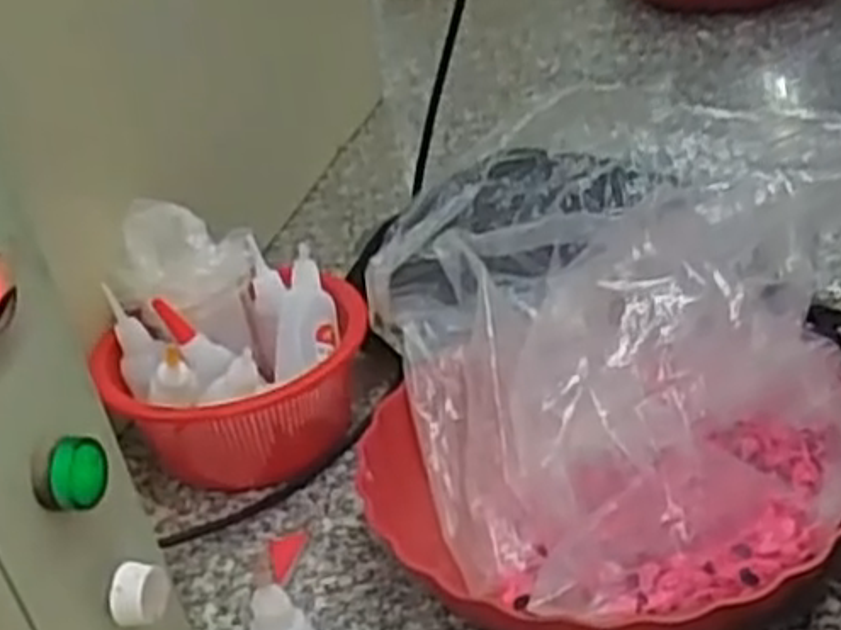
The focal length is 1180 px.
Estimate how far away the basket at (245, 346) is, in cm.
65.7
